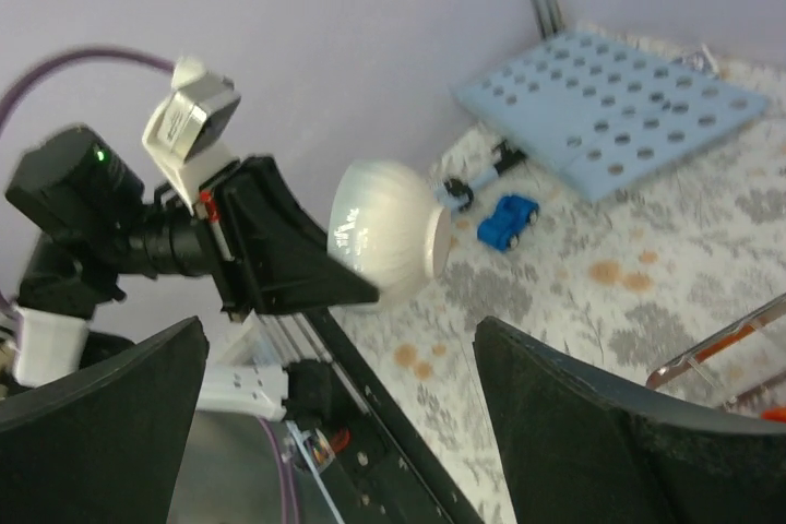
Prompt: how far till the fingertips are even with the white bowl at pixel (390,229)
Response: 14cm more.

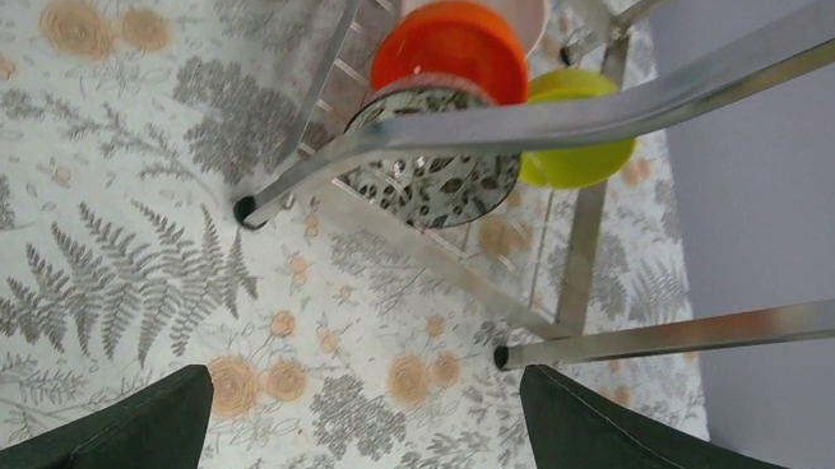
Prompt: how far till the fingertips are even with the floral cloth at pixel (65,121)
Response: 20cm more.

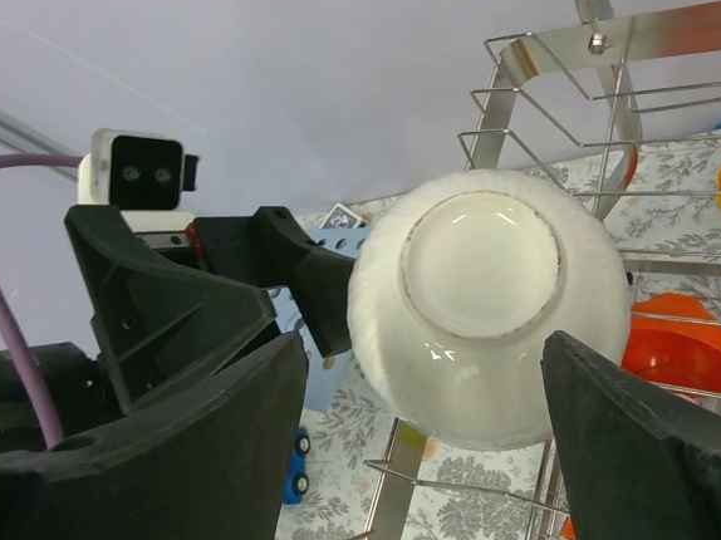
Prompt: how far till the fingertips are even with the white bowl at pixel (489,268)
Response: 3cm more.

